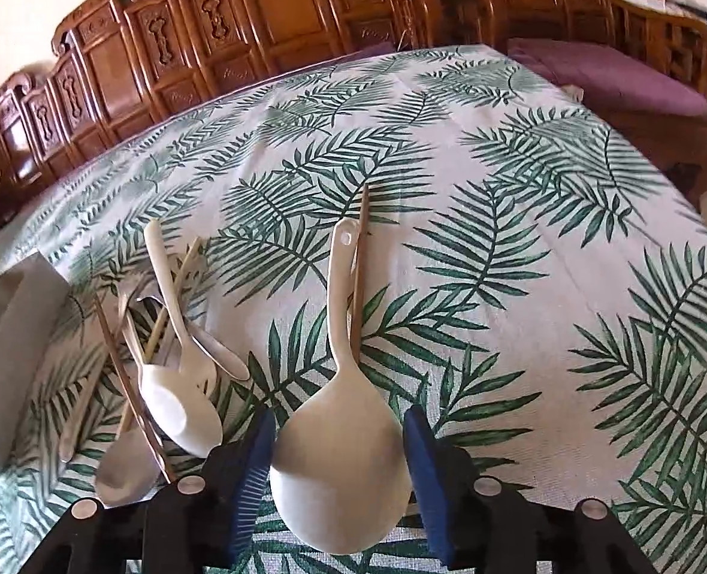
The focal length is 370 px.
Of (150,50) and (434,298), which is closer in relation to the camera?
(434,298)

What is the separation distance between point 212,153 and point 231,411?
33.4cm

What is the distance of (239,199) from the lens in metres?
0.292

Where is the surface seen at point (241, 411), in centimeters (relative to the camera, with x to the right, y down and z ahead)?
(-5.3, 5.8, 16.2)

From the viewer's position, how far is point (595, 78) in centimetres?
57.6

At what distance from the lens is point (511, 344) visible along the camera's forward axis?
15.4 cm

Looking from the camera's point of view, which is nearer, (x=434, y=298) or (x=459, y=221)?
(x=434, y=298)

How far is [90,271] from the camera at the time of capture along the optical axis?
0.981 feet

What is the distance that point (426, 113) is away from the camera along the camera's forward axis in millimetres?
332

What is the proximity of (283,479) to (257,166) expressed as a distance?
296 millimetres

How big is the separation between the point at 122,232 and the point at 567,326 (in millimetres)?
388

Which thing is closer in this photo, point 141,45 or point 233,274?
point 233,274

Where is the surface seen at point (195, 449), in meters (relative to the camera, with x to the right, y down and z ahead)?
(-0.072, 0.073, 0.145)

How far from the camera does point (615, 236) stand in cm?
18.1

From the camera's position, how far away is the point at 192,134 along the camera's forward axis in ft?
1.585

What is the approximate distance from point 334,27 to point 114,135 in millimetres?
933

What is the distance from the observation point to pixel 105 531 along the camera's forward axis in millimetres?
54

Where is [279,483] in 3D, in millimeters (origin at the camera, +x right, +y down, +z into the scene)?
(-23, 62, 104)

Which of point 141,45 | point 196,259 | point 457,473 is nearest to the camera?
point 457,473

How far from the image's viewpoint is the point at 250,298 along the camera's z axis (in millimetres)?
211

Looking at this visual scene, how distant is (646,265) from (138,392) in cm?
30.3

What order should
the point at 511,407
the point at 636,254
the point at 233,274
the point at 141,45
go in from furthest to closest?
the point at 141,45 → the point at 233,274 → the point at 636,254 → the point at 511,407

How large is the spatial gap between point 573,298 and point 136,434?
238 mm
